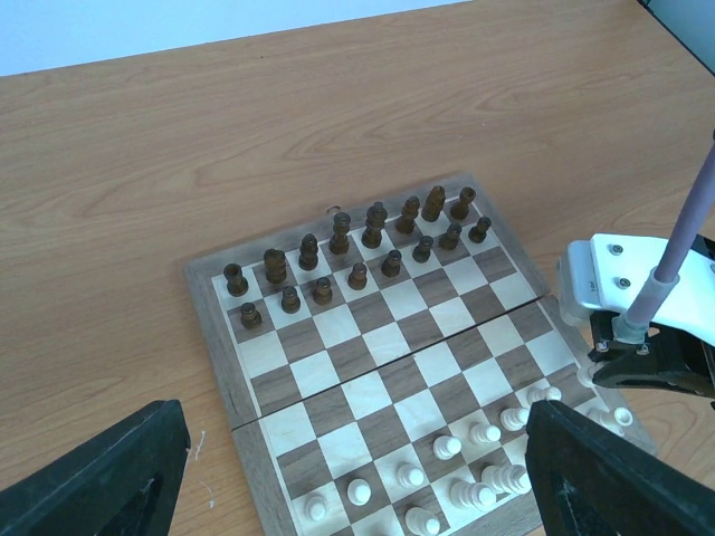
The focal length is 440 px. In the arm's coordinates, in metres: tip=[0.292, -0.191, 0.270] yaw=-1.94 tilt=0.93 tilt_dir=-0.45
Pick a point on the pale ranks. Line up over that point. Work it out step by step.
Pale ranks: pixel (485, 433)
Where the gripper would land: (321, 480)
Offset right in the picture ≈ 0.119 m
Offset up in the picture ≈ 0.030 m
Picture right, in the arm's axes = (cos(yaw), sin(yaw)) = (cos(-1.94), sin(-1.94)) = (-0.361, -0.933)
Picture up, in the arm's axes = (-sin(yaw), cos(yaw)) = (0.933, -0.361)
Move = offset right × picture right + offset up × picture up = 0.119 × (-0.361, -0.933) + 0.030 × (0.933, -0.361) = (-0.015, -0.122) m
Goal = tip + move = (0.292, -0.191) + (-0.015, -0.122) = (0.277, -0.313) m
Distance to move = √((-0.015)² + (-0.122)²) = 0.123 m
Lined up before the move (within 0.02 m)? 0.123 ≥ 0.02, so no
